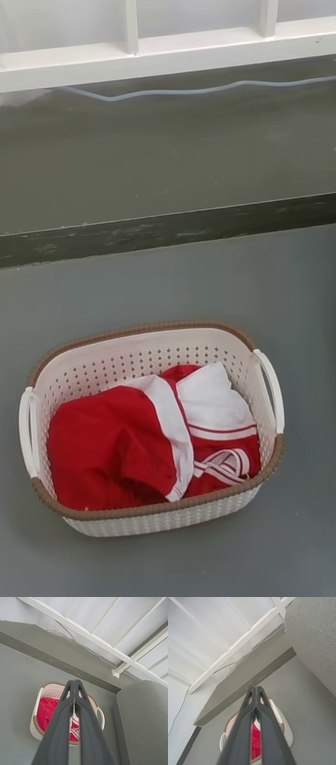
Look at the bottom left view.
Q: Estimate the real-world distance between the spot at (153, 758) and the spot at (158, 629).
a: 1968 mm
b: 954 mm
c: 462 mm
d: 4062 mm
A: b: 954 mm
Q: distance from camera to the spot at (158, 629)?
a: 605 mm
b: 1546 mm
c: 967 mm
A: c: 967 mm
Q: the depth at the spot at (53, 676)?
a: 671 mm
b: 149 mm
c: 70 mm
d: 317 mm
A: a: 671 mm
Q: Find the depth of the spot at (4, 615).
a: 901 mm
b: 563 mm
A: b: 563 mm
